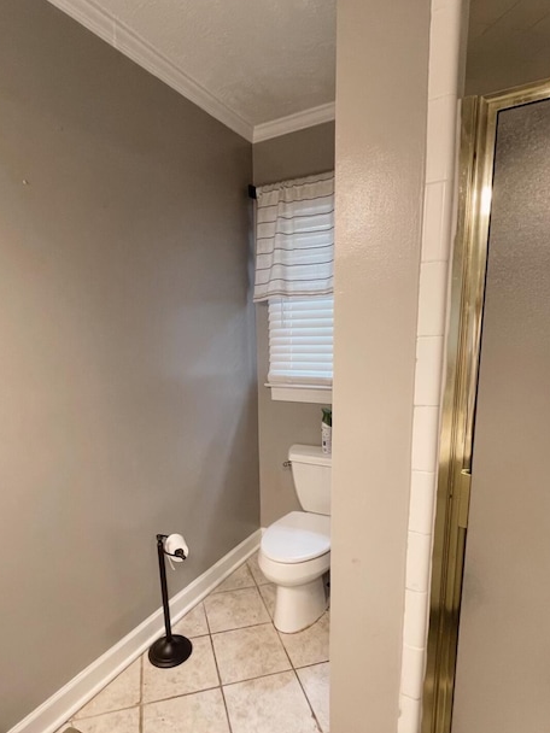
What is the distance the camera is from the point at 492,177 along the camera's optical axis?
40.5 inches

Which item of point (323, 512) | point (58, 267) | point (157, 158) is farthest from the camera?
point (323, 512)

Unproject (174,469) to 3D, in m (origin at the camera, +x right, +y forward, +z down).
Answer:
(-0.48, 1.99, 0.50)

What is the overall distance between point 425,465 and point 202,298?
1.47m

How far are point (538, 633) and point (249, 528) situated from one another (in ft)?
5.90

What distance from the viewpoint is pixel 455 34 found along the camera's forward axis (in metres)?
0.96

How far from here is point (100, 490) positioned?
162 cm

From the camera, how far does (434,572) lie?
3.47 ft

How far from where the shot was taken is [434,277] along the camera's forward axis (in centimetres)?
99

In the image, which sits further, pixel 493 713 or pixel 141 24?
pixel 141 24

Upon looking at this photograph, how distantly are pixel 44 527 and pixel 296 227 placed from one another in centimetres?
185

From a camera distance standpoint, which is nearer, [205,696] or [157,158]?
[205,696]

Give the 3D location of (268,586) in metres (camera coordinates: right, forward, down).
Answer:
(-0.04, 2.26, 1.22)

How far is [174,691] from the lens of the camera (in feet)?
5.13

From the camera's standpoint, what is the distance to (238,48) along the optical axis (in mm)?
1842

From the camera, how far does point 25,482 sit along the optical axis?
1.36 m

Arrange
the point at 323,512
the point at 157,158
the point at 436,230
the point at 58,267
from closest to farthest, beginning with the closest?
the point at 436,230 → the point at 58,267 → the point at 157,158 → the point at 323,512

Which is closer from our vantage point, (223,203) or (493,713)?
(493,713)

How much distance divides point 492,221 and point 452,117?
9.0 inches

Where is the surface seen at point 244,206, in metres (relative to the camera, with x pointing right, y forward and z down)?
(-0.18, 2.50, -0.86)

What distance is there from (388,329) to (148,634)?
1.73 meters

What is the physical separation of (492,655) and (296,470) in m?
1.36

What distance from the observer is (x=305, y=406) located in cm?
247
